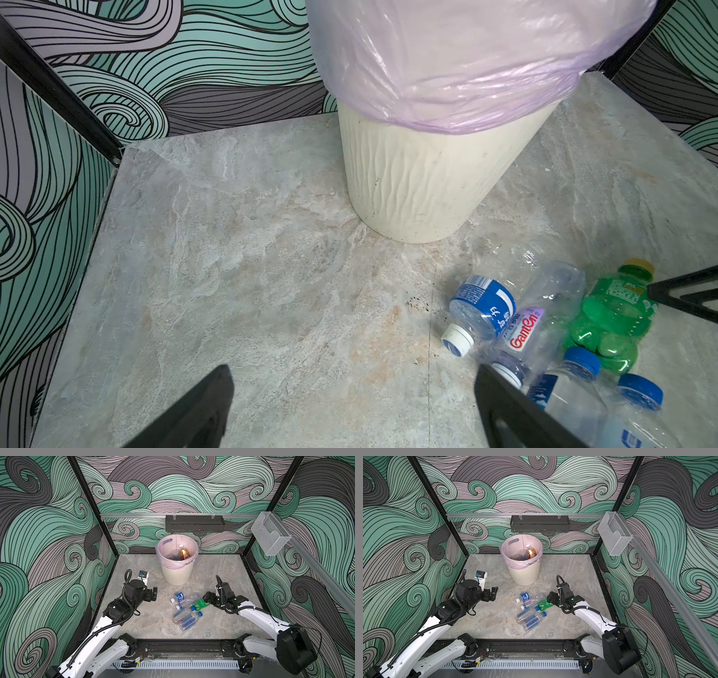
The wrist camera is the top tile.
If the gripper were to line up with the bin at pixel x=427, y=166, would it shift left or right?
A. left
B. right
B
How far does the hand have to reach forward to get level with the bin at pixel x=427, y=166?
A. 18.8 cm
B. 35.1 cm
A
